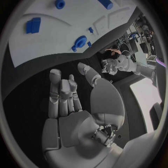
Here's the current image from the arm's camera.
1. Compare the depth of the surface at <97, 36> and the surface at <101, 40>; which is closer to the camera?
Going with the surface at <97, 36>.
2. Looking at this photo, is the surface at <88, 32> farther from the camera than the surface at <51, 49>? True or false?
true
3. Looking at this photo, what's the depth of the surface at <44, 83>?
Roughly 0.427m.
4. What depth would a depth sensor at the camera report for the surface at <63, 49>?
Estimated at 0.170m.
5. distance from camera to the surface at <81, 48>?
0.275m, roughly.
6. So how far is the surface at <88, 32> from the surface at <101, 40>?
Roughly 0.227m.
